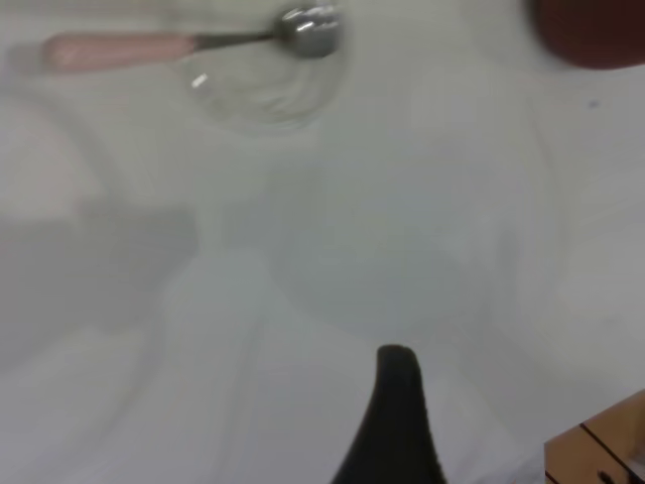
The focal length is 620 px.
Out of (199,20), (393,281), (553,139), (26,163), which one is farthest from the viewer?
(553,139)

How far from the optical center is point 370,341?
1.200 feet

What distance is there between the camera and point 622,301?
0.492 meters

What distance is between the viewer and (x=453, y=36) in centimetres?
36.9

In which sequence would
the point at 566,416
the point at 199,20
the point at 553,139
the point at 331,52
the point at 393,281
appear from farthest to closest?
1. the point at 566,416
2. the point at 553,139
3. the point at 393,281
4. the point at 331,52
5. the point at 199,20

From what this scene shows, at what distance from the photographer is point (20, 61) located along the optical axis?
0.835ft

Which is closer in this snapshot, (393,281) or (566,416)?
(393,281)

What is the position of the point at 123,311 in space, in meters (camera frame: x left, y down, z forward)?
(0.095, 0.029, 0.287)

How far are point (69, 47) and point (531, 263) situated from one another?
31.9 cm

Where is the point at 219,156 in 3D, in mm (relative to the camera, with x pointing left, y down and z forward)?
(54, -45, 303)

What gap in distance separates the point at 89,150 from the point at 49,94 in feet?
0.089

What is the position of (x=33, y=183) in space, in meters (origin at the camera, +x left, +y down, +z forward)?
(0.124, -0.028, 0.261)

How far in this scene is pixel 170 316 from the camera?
0.981 ft

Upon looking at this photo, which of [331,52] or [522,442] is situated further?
[522,442]

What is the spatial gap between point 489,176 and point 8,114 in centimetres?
27.5

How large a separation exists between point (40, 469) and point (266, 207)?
0.520ft

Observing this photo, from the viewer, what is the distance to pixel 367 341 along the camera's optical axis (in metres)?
0.364

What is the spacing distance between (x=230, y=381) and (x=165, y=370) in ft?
0.116

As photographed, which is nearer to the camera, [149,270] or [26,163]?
[26,163]

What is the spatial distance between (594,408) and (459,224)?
21.7 cm

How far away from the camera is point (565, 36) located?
1.217 ft

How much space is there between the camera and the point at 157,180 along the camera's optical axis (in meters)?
0.288

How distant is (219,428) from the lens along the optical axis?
0.320 m
